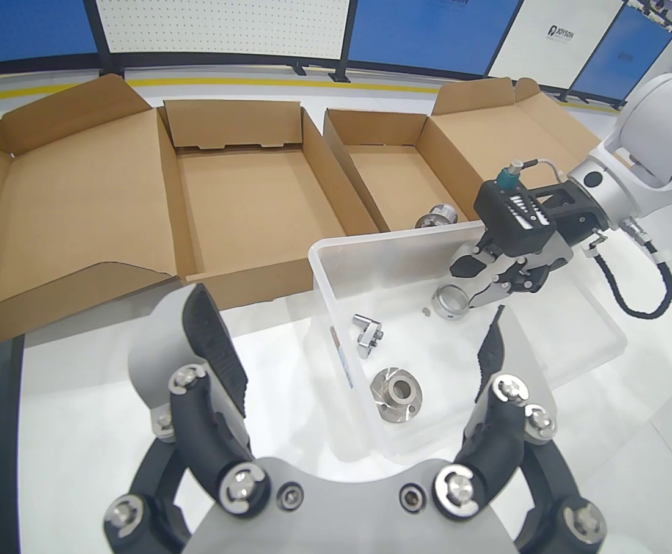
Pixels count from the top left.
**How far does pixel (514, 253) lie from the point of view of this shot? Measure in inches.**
9.0 inches

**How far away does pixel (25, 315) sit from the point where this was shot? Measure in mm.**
228 millimeters

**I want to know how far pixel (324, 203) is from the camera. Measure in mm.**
460 millimeters

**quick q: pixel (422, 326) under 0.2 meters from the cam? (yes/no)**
no

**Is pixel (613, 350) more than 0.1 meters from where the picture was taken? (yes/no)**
yes

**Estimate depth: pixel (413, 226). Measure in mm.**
474 millimeters

